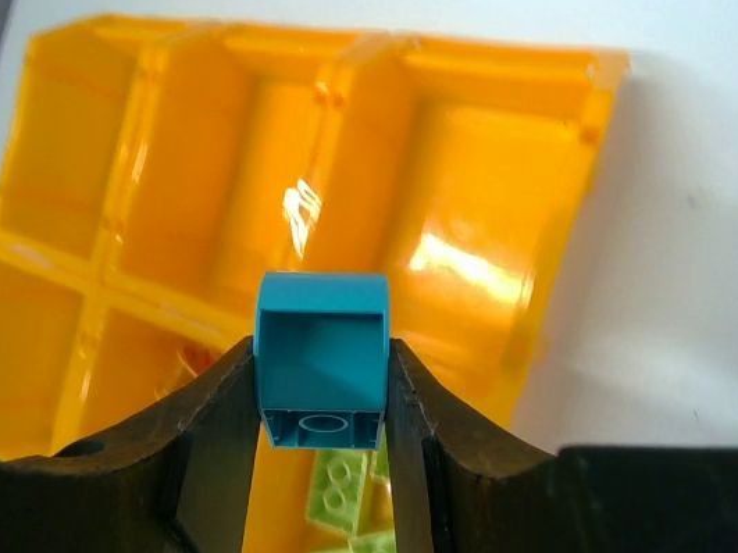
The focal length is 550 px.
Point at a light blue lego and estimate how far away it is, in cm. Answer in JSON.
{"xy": [321, 324], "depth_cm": 13.3}
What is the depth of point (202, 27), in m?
0.339
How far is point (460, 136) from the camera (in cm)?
30.9
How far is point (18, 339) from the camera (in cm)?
39.7
